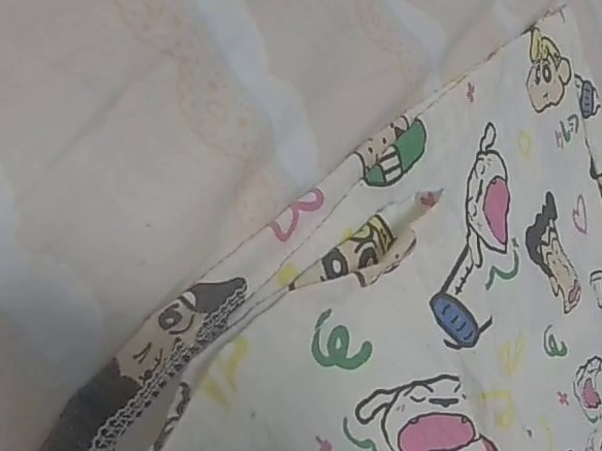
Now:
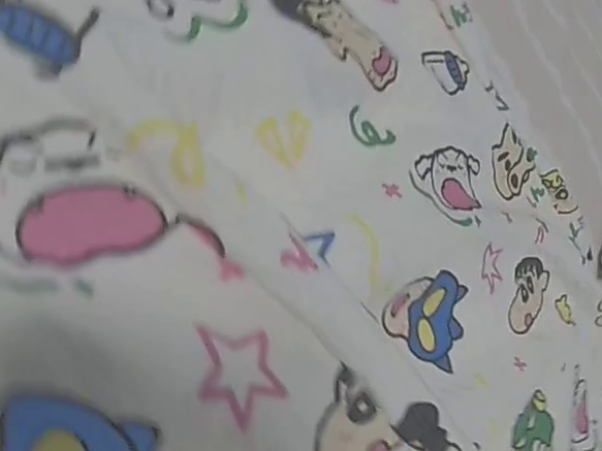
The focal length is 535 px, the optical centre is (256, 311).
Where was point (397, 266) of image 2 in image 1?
out of view
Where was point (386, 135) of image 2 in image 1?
[562, 347]
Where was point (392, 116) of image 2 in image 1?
[567, 330]
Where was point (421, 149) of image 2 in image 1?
[580, 360]
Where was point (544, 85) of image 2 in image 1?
out of view
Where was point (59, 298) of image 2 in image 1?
out of view
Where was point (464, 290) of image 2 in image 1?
out of view
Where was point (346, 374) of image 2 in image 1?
out of view
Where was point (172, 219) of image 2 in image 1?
[473, 433]
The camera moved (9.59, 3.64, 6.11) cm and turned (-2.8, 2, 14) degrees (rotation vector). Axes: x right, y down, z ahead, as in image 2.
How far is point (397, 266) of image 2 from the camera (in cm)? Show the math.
Same point in image 1: out of view, so can't triangulate
Depth by eye ≈ 18.5 cm
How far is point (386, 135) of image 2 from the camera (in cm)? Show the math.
Same point in image 1: (562, 347)
Lens distortion: too large to triangulate
Depth by eye ≈ 19.3 cm
